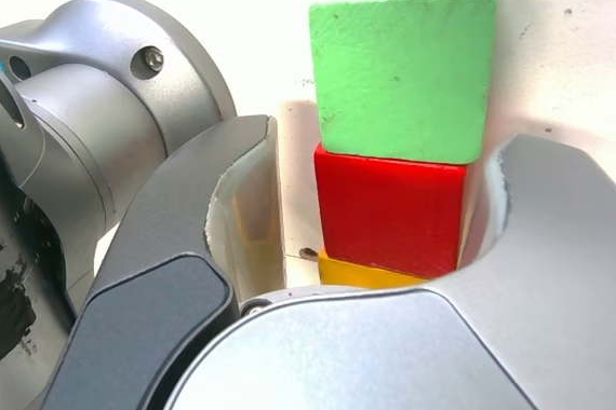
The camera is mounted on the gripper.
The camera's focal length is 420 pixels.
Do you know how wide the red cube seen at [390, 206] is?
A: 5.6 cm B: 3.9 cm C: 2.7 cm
B: 3.9 cm
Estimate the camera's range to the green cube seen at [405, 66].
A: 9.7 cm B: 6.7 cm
A: 9.7 cm
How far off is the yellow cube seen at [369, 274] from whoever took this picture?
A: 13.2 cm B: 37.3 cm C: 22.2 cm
A: 13.2 cm
